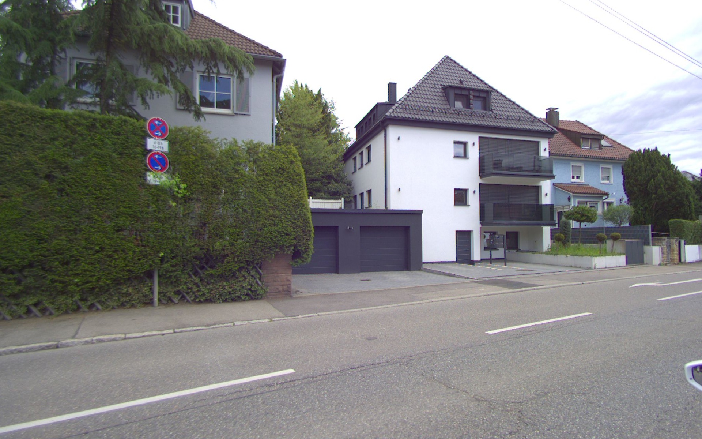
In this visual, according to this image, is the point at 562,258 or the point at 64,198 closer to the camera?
the point at 64,198

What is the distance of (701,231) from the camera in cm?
2245

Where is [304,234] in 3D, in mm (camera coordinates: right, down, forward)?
(-1195, 285, 8802)

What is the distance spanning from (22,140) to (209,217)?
3.24m

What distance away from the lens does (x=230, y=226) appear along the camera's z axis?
7785mm

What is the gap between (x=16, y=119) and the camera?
20.4 ft

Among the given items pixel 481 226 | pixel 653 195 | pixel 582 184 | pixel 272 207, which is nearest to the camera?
pixel 272 207

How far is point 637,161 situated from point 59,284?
103 ft

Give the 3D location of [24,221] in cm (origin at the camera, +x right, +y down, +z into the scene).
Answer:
(-558, 0, 610)

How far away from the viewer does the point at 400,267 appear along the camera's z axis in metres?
16.7

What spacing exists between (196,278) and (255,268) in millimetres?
1259

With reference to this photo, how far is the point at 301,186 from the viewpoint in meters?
9.11

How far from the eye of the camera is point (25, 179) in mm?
6129

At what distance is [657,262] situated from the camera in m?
18.6

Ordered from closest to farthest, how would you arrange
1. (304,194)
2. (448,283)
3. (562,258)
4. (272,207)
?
1. (272,207)
2. (304,194)
3. (448,283)
4. (562,258)

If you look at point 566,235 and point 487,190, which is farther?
point 566,235

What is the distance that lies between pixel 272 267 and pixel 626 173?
2756cm

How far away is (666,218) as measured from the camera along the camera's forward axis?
69.8 feet

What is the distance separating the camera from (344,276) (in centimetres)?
1412

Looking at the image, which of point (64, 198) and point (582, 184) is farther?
point (582, 184)

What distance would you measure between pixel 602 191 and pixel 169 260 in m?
30.6

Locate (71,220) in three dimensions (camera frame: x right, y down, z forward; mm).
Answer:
(-5049, -38, 6450)

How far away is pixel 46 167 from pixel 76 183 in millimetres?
494
